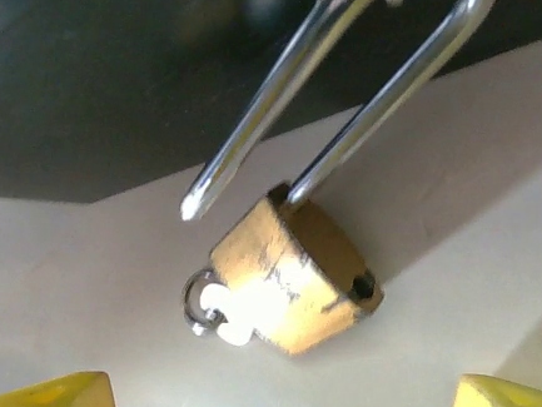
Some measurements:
- From where the camera is, is the spot at column 383, row 198 the more distant one compared to the spot at column 83, row 58? (yes/no)
= Yes.
- Quick one: depth of the spot at column 88, row 288? I need it in cm. Round it.
= 15
- What's the distance to the spot at column 273, row 163 from the camera position? I need it in cm. Round it.
= 12
- For this image, is the spot at column 40, row 109 less than 5 cm away from the camera? (yes/no)
= No.
- depth of the spot at column 242, row 28
I need it in cm. Round it.
= 7
- Quick one: depth of the spot at column 215, row 249? I need it in cm. Round it.
= 11
